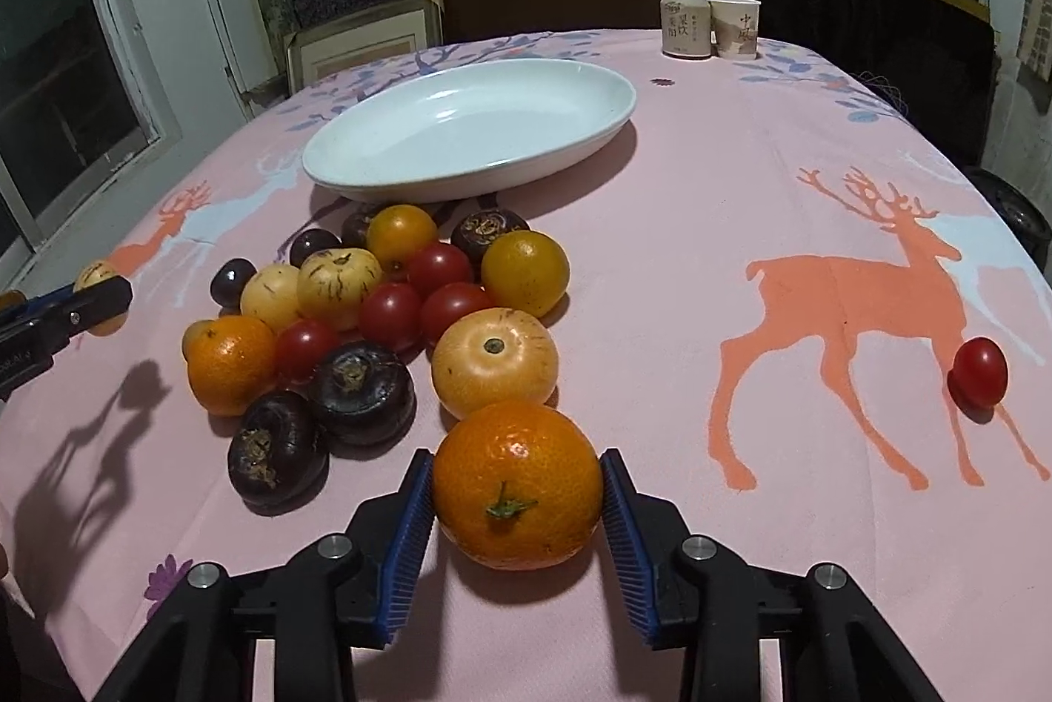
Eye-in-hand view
(1) Determine whether the fruit near (518,481) is wider than 100 mm.
Options: No | Yes
Solution: No
(2) How much distance separates the camera from the fruit near (518,481)?
Options: 99 mm | 183 mm | 338 mm | 626 mm
Solution: 99 mm
(3) how far apart the can near (683,9) and the paper cup near (736,15)
Options: 70 mm | 14 mm | 41 mm | 24 mm
Solution: 70 mm
